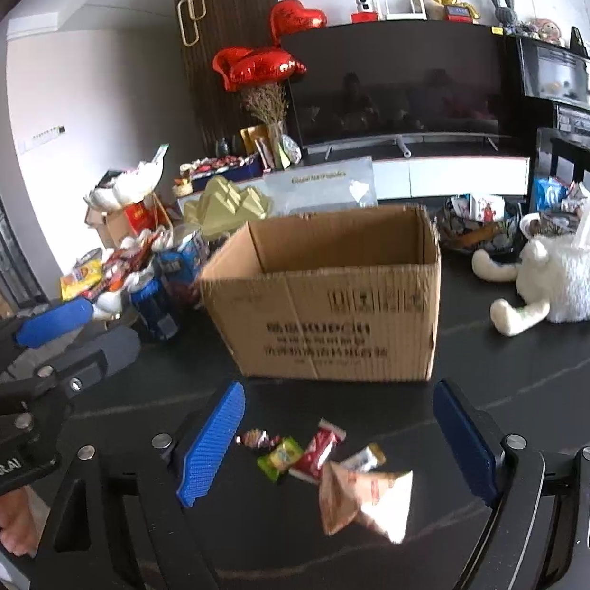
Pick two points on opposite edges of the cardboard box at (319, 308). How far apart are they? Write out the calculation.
True size ≈ 20.5 cm
Edges: (319, 214), (319, 379)
Apparent size = 379 − 214 = 165 px
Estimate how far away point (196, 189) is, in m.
1.421
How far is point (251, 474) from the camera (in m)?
0.258
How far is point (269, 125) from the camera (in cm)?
139.5
